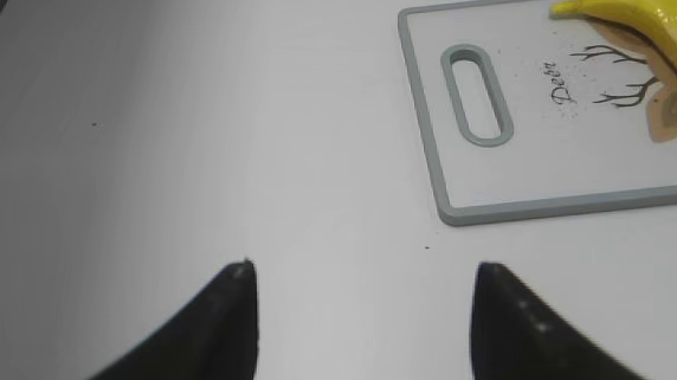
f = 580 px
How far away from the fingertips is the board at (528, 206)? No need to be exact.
29 centimeters
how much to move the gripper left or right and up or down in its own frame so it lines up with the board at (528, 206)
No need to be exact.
right by 11 centimeters, then down by 10 centimeters
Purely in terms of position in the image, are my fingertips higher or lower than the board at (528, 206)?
lower
